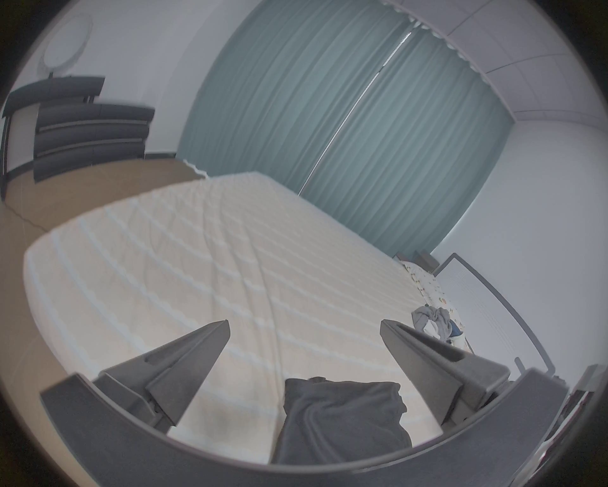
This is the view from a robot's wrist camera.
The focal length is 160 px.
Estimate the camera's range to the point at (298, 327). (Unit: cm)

35.0 cm.

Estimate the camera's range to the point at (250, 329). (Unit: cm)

28.1 cm.

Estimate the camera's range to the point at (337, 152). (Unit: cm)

143.2 cm.

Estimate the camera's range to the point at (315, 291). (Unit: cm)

48.5 cm.

